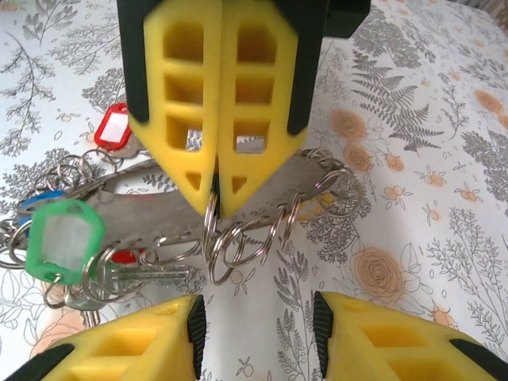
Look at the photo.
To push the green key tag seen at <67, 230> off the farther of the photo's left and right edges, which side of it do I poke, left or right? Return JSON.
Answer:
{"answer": "left"}
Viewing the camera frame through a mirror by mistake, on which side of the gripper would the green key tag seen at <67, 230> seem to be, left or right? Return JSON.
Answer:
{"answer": "right"}
